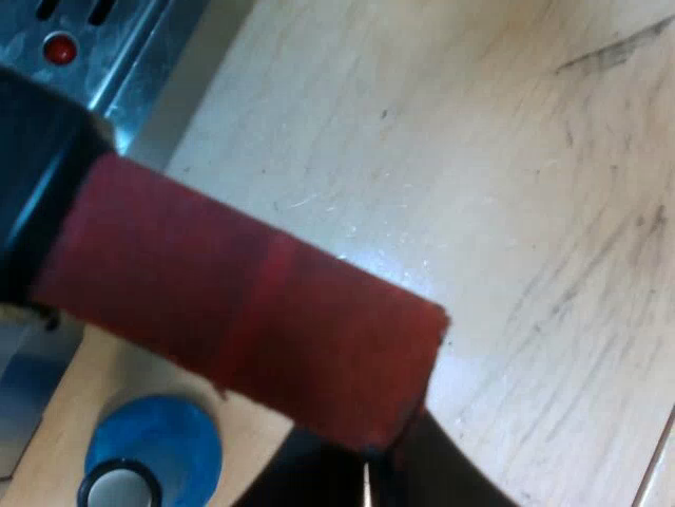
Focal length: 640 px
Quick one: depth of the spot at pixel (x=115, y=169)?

73 mm

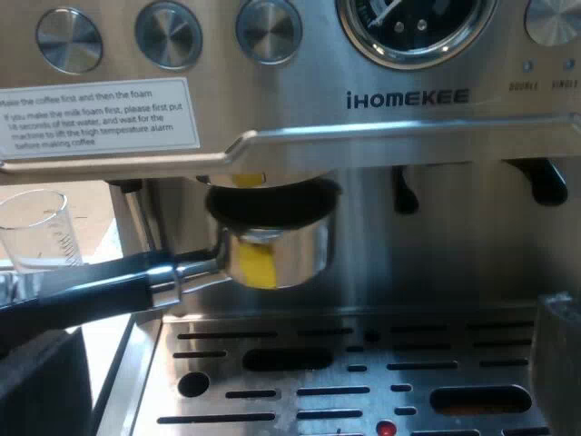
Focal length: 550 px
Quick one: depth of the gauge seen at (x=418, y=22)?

170 mm

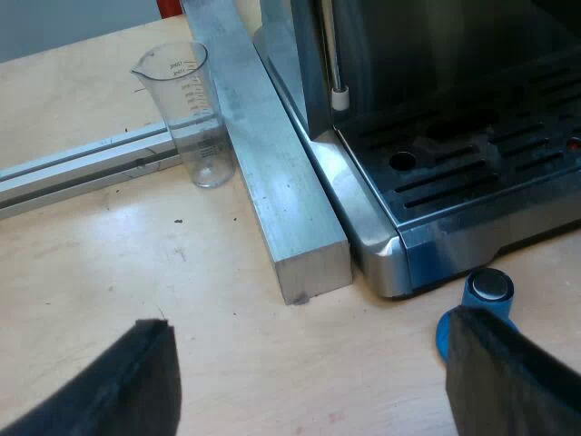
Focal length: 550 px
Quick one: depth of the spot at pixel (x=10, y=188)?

475 mm

